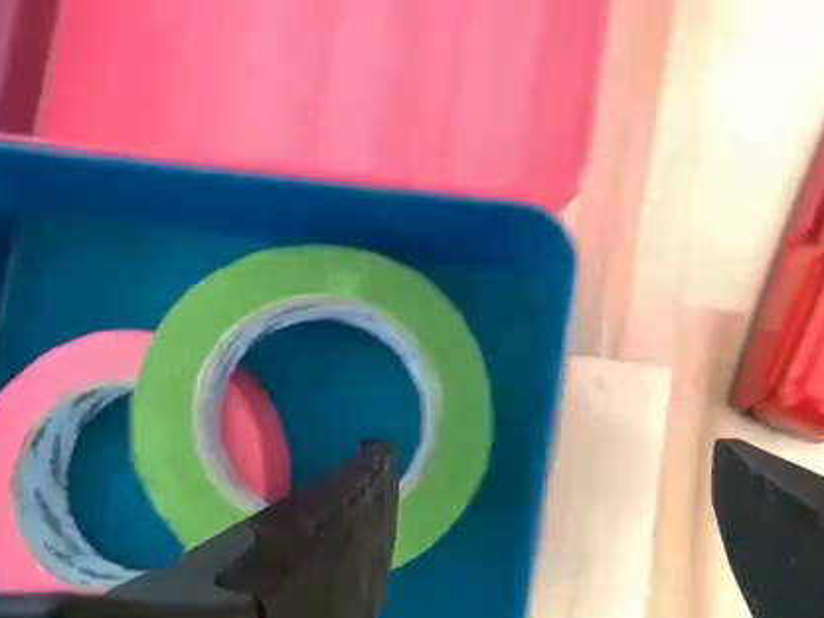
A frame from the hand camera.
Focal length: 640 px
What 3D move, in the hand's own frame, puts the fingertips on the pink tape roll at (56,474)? 19.2 centimeters left, 7.5 centimeters down, 12.8 centimeters forward.
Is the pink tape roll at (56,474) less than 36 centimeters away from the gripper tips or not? Yes.
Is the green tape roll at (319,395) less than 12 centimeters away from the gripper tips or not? No.
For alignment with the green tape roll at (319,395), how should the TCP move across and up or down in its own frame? 8.6 centimeters left, 4.7 centimeters down.
